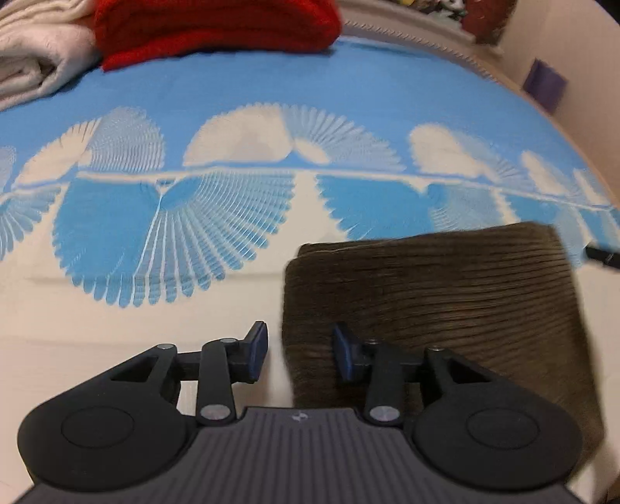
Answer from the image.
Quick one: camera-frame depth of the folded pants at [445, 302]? I'd estimate 17.5 centimeters.
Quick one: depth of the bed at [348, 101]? I'd estimate 43.7 centimeters.
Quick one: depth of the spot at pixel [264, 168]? I'd estimate 31.3 centimeters.
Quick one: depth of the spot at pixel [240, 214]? I'd estimate 27.3 centimeters.
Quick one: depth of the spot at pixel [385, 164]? I'd estimate 35.1 centimeters.
